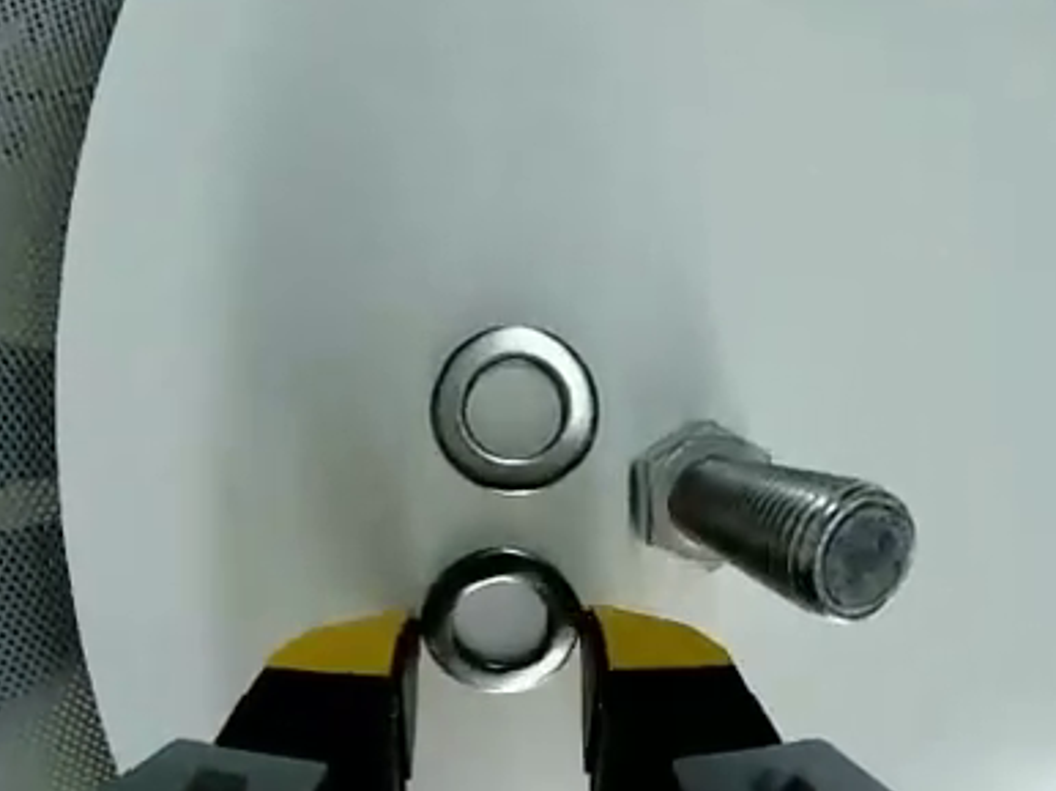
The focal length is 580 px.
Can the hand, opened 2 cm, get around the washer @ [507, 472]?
Nope.
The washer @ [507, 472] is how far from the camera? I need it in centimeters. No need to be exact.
13 cm.
